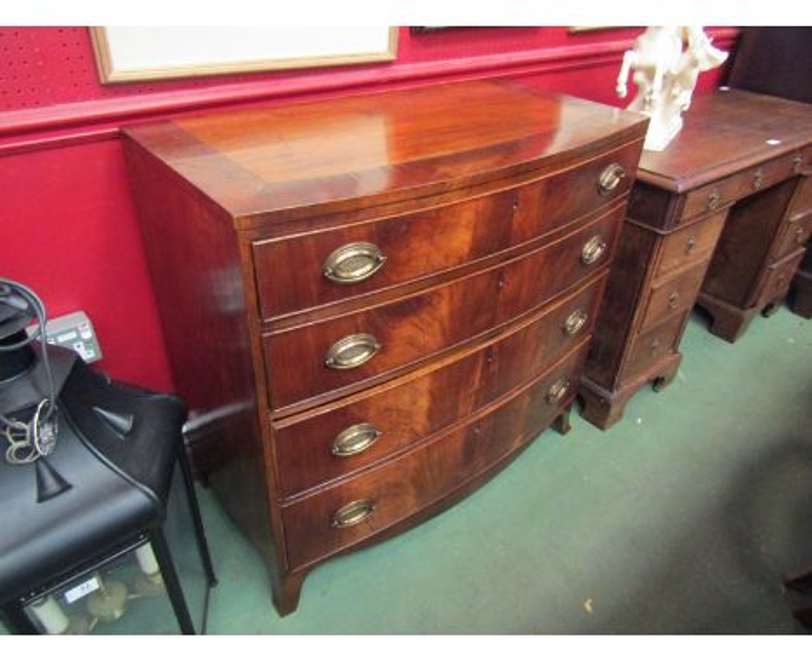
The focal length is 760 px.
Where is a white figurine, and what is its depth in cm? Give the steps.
Location: (667, 77)
Endpoints: (644, 148), (684, 28)
Apparent size = √((684 - 644)² + (148 - 28)²) = 126 px
Real size ≈ 35.8 cm
Depth = focal length · real size / apparent size = 760 · 35.8 / 126 = 215.9 cm
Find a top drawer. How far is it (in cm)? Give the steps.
Location: (427, 236)
Endpoints: (257, 288), (632, 177)
Apparent size = √((632 - 257)² + (288 - 177)²) = 391 px
Real size ≈ 75.3 cm
Depth = focal length · real size / apparent size = 760 · 75.3 / 391 = 146.4 cm
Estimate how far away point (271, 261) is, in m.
1.326
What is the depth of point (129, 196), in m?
1.769
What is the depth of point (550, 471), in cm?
242.4
